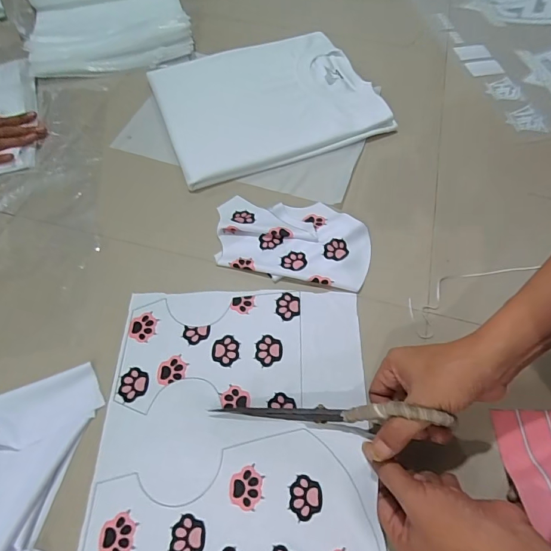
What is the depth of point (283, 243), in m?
0.567
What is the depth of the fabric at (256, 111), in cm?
73.2
